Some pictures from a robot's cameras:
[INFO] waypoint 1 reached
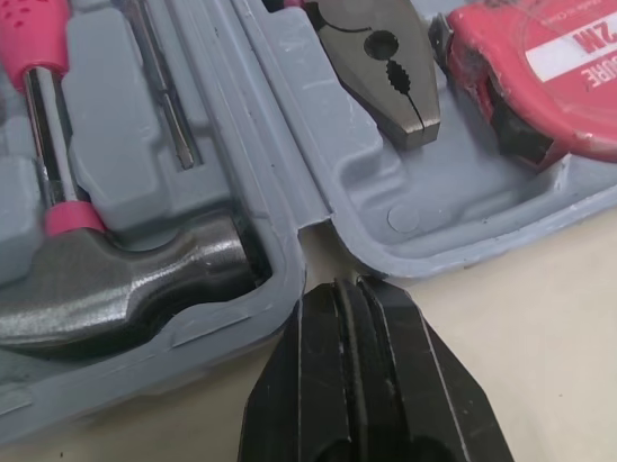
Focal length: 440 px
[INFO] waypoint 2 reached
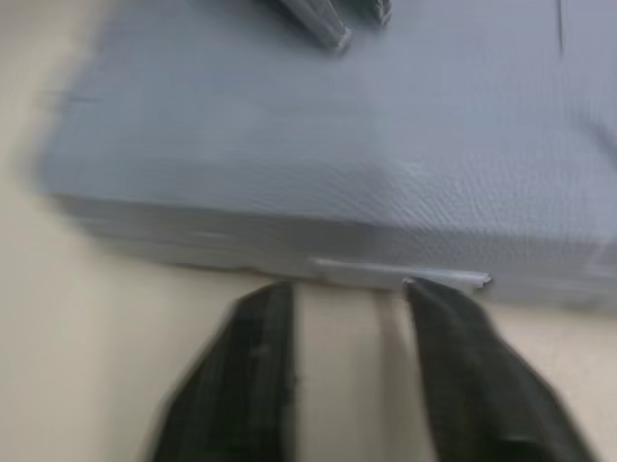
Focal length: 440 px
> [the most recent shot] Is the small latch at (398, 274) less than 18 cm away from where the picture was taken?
yes
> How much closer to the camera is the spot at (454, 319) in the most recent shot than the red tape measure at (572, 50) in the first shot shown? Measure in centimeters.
3.2 cm
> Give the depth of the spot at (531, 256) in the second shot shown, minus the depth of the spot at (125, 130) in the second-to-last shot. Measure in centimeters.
-2.1 cm
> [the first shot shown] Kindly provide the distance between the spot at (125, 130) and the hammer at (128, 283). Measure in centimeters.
about 4.0 cm
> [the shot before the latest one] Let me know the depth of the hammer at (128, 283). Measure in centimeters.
about 9.0 cm
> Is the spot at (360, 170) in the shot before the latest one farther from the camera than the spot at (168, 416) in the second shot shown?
yes
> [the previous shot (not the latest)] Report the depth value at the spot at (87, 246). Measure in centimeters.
about 9.4 cm
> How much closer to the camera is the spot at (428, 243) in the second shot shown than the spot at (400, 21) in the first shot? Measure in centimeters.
2.6 cm
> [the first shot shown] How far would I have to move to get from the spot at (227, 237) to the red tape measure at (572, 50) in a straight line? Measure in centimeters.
about 9.3 cm
